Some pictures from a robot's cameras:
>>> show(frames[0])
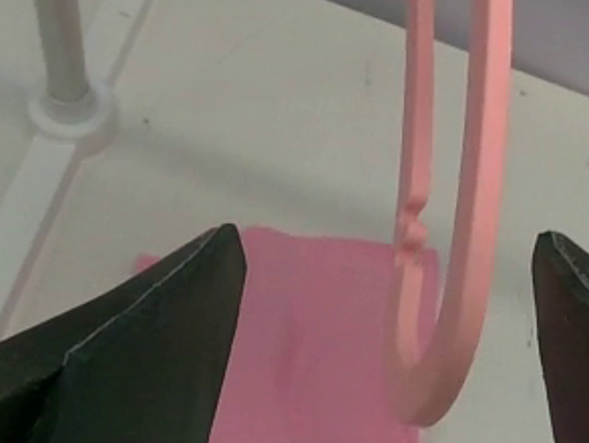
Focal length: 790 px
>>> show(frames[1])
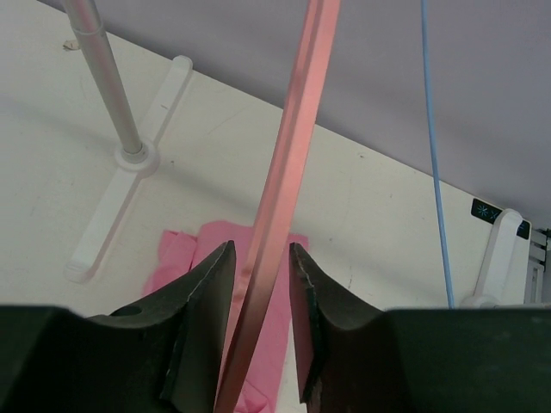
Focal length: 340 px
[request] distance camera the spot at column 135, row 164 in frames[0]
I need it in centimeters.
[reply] 58.2cm.
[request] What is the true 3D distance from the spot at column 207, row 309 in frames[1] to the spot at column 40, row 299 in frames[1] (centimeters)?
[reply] 44.1cm.
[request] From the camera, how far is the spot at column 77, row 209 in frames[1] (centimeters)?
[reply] 46.4cm.
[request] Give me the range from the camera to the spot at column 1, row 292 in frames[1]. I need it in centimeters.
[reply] 41.7cm.
